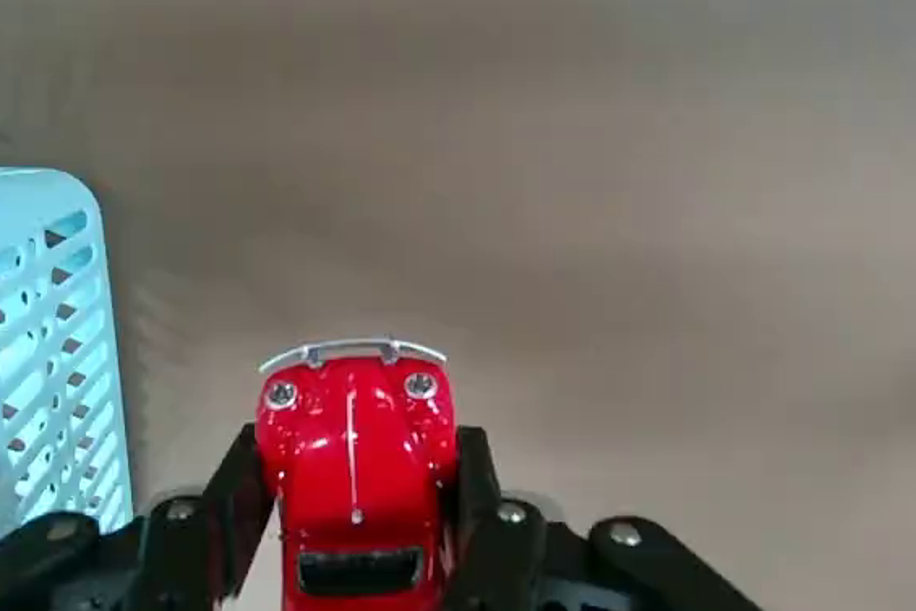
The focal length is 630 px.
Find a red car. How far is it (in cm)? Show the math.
Location: (355, 414)
Opposite edges: (269, 485), (448, 485)
Size in pixels = 448 - 269 = 179 px
Real size ≈ 3.9 cm
Distance from the camera = focal length × real size / size in pixels = 630 × 3.9 / 179 = 13.7 cm
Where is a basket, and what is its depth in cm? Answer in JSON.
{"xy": [34, 449], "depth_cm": 27.0}
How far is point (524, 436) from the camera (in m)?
0.40
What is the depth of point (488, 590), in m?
0.08
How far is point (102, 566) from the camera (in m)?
0.10
